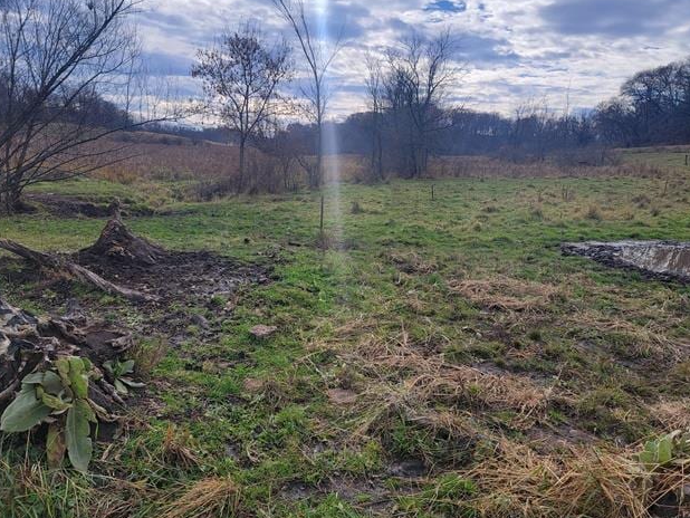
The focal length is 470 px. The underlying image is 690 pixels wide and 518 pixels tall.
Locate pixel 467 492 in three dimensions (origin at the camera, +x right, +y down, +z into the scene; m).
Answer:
(0.67, 1.29, 2.60)

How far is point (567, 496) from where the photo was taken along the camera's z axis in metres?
2.41

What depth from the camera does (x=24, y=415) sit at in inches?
98.7

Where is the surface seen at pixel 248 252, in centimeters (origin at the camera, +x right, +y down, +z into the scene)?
(-169, -11, 819)

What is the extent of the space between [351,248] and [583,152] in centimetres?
3778

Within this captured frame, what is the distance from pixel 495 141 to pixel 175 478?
53.2 m

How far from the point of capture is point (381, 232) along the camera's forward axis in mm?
10721

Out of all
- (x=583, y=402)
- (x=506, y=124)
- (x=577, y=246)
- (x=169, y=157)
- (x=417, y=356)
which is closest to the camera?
(x=583, y=402)

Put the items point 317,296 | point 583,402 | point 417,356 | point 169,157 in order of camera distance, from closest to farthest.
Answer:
point 583,402 < point 417,356 < point 317,296 < point 169,157

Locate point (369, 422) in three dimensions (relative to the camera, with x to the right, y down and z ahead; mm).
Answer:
(164, 1116, 3209)

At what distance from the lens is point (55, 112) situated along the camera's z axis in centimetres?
440

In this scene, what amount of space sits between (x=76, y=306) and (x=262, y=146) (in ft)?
48.1

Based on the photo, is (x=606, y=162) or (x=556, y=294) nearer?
(x=556, y=294)

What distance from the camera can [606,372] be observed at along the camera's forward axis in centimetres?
415

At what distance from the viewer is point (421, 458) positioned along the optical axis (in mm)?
2938

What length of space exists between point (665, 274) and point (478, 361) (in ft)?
15.1

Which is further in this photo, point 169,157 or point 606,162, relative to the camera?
point 606,162

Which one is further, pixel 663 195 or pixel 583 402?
pixel 663 195

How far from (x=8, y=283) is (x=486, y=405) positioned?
18.5ft

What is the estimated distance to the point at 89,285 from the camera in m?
5.65

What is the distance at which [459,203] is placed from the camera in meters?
15.8

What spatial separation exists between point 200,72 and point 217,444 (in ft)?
55.2

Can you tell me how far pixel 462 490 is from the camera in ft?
8.54
